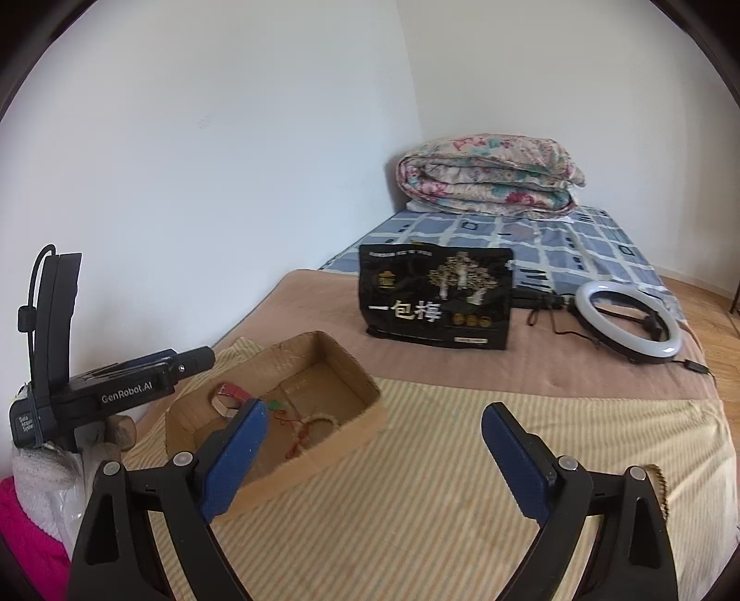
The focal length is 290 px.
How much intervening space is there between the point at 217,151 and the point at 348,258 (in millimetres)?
469

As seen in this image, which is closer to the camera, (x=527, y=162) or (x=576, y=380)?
(x=576, y=380)

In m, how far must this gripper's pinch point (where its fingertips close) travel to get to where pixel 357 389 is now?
0.237

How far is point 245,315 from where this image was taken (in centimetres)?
60.1

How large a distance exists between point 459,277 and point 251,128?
21.38 inches

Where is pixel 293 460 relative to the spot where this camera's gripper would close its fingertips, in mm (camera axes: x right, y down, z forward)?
(-74, 95, 109)

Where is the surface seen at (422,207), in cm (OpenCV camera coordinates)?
(20.4, -46.2, 108.2)

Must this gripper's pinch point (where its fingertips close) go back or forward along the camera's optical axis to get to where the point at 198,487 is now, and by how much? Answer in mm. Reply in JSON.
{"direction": "back", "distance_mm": 69}

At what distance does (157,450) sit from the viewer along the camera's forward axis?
12.30 inches

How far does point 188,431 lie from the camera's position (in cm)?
32.4

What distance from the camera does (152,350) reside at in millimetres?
405

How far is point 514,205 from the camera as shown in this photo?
92.3 cm

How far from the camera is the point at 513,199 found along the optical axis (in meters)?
0.905

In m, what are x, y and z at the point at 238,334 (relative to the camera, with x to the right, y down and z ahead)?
(-0.268, 0.027, 0.531)

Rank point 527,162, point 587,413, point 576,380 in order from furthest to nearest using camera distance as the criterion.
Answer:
point 527,162 → point 576,380 → point 587,413

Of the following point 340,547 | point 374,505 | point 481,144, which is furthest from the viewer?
point 481,144

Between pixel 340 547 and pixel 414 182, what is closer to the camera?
pixel 340 547

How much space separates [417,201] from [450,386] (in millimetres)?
922

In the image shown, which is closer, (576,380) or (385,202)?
(576,380)

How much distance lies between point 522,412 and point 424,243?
0.262 m

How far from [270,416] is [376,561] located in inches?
9.11

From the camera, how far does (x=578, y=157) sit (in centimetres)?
97.4

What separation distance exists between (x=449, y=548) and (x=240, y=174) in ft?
2.297

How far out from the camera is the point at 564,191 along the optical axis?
2.570ft

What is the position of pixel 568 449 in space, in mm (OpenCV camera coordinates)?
(222, 145, 241)

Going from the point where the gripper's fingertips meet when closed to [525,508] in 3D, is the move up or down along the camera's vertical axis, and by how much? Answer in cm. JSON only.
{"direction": "down", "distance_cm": 2.3}

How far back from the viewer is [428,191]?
1.018 metres
